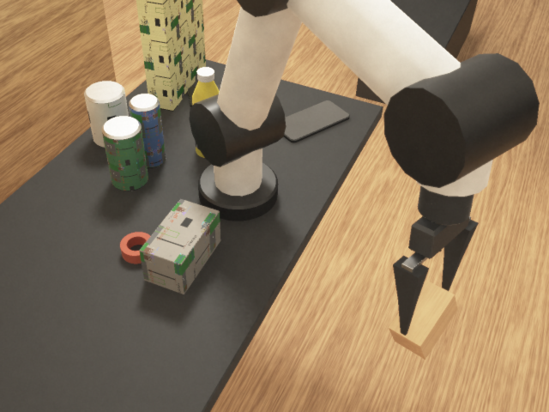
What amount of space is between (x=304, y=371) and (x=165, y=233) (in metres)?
1.01

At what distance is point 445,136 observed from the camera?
599 millimetres

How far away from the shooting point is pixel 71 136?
5.101 ft

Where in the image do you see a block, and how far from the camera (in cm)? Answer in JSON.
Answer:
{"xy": [426, 320], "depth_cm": 79.2}

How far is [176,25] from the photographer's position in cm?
122.6

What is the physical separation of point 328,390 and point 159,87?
0.99m

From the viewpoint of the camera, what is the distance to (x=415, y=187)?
2.44m

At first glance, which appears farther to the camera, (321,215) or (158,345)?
(321,215)

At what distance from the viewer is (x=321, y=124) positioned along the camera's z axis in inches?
50.12

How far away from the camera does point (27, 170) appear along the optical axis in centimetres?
144.0

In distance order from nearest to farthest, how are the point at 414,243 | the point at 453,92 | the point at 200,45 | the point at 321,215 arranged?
1. the point at 453,92
2. the point at 414,243
3. the point at 321,215
4. the point at 200,45

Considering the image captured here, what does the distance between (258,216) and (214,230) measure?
110 mm

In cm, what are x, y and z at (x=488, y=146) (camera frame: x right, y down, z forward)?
(20.9, -5.8, 60.8)

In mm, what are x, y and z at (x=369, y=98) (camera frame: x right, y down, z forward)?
(437, -496, 2873)

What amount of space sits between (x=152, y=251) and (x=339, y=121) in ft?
1.77

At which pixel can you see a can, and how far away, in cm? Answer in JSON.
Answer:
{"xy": [125, 153], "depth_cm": 105.8}

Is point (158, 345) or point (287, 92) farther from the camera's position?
point (287, 92)

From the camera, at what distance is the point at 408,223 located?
2.29m

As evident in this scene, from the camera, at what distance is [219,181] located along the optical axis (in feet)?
3.49
